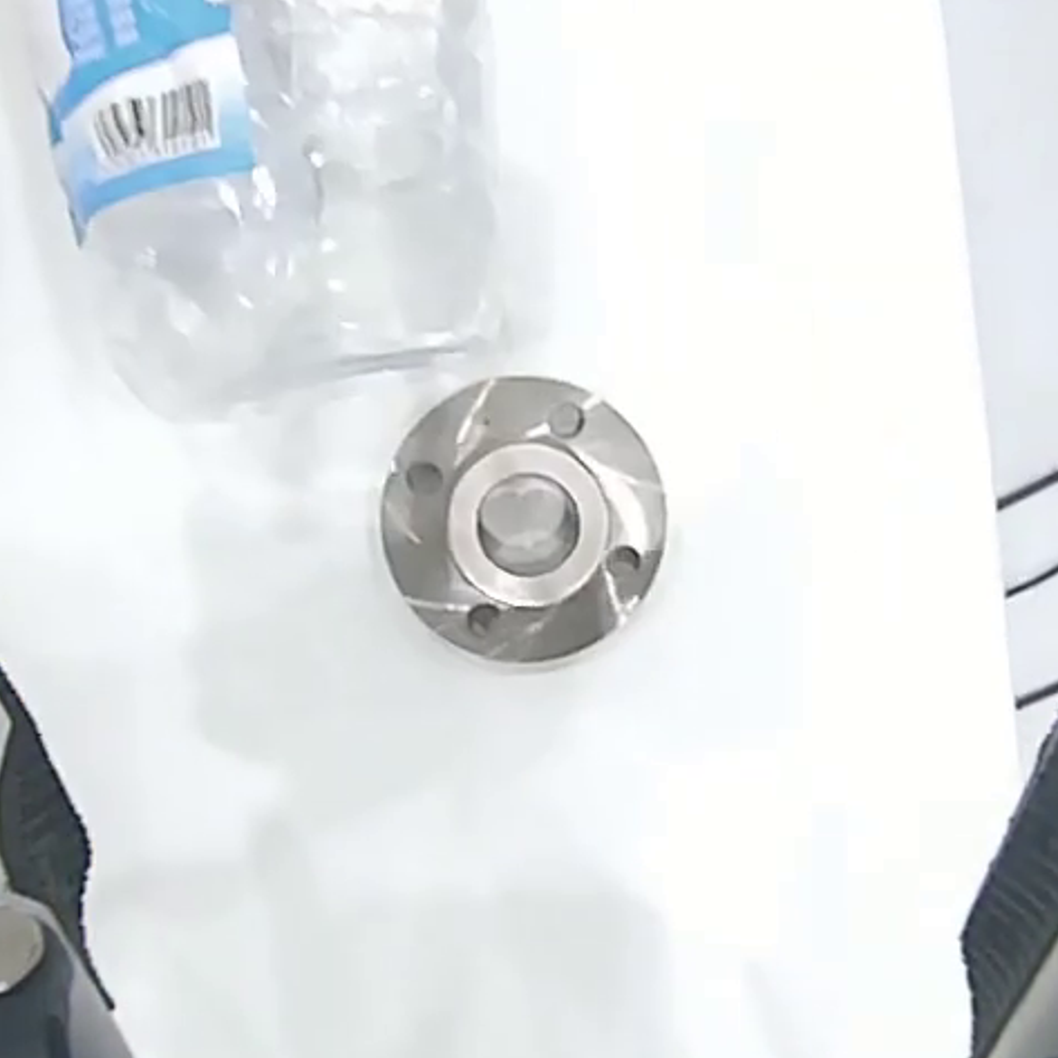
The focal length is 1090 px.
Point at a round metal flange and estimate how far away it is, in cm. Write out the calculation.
Location: (517, 497)
Endpoints: (459, 391), (586, 645)
Apparent span = √((586 − 459)² + (645 − 391)²) = 284 px
Physical span ≈ 5.6 cm
Distance = focal length × physical span ÷ apparent span = 1090 × 5.6 ÷ 284 = 21.5 cm
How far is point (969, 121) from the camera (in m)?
0.792
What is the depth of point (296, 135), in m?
0.167
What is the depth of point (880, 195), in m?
0.222
